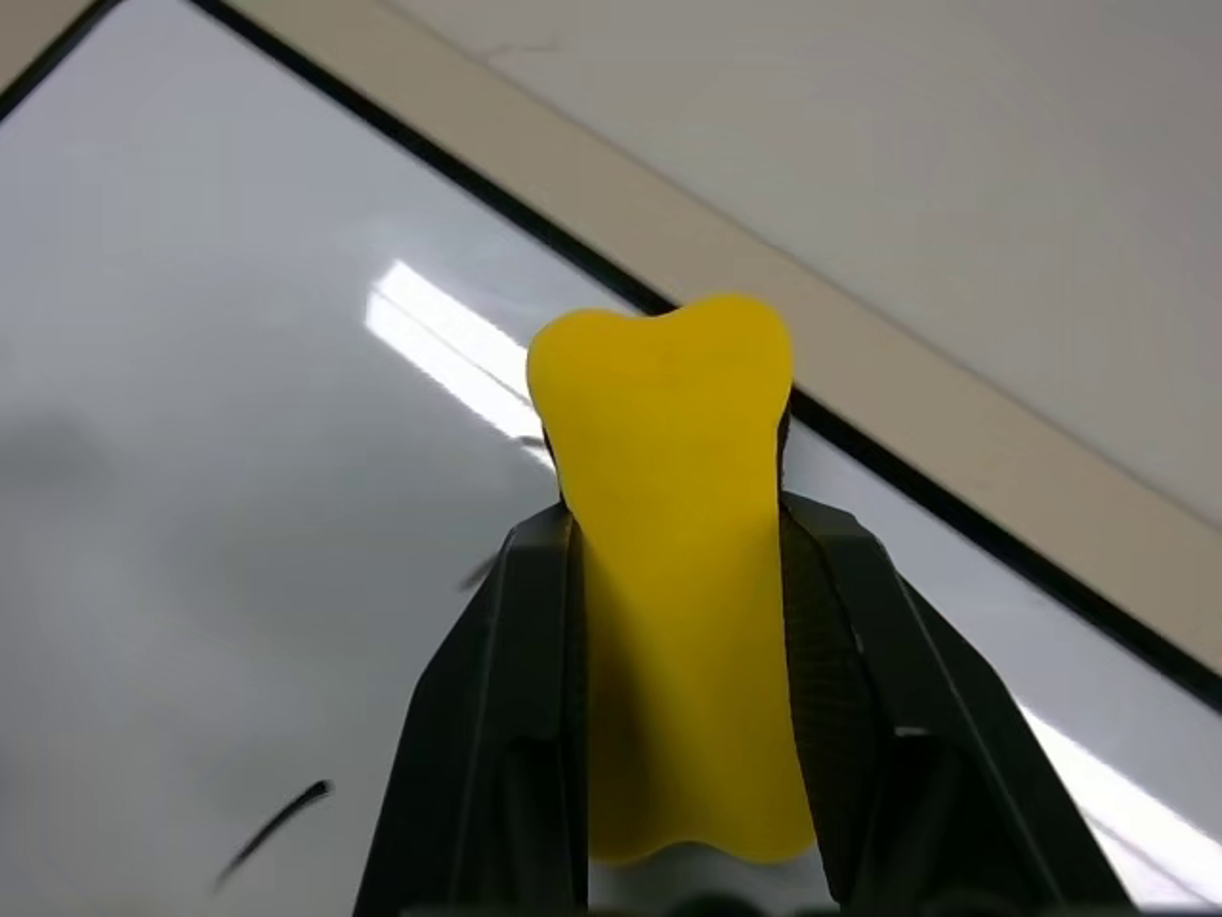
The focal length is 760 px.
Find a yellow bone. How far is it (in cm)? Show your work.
Position in the image: (673, 593)
Opposite edges: (657, 319), (682, 841)
Size in the image = √((682 - 657)² + (841 - 319)²) = 523 px
Real size ≈ 6.4 cm
Distance from the camera = focal length × real size / size in the image = 760 × 6.4 / 523 = 9.3 cm
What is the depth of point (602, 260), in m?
0.132
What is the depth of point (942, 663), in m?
0.066
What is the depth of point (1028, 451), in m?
0.117
